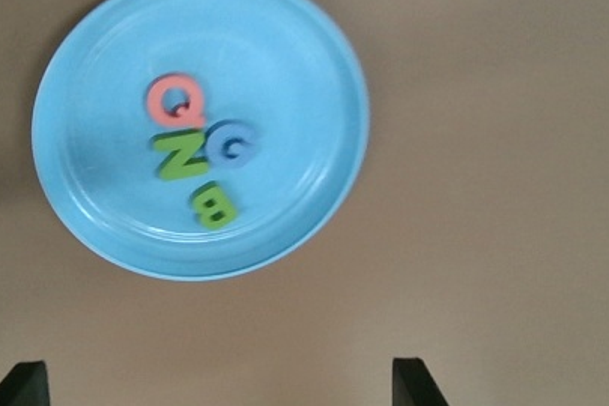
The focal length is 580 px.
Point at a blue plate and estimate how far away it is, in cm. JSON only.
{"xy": [253, 116], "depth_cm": 36.4}
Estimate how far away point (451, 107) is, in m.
0.393
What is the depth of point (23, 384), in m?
0.133
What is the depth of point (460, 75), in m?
0.384
